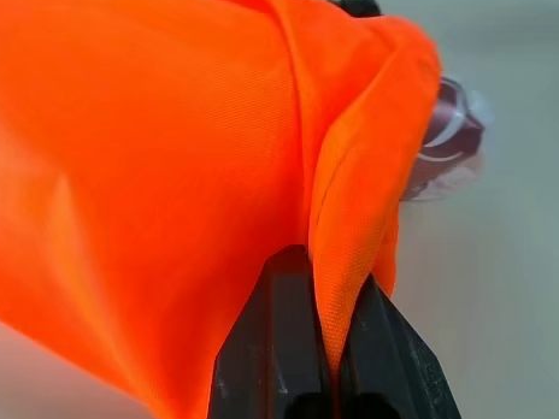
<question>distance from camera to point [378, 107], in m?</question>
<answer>Point [378, 107] sits about 0.087 meters away.</answer>
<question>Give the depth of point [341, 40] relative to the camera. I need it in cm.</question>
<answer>Around 10.2 centimeters.</answer>
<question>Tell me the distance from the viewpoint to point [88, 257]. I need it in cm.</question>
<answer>Roughly 9.0 centimeters from the viewpoint.</answer>
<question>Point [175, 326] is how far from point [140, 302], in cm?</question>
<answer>I'd say 0.8 centimeters.</answer>
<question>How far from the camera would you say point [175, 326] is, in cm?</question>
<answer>Depth: 9.0 centimeters.</answer>
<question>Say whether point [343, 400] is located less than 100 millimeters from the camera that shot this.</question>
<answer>yes</answer>
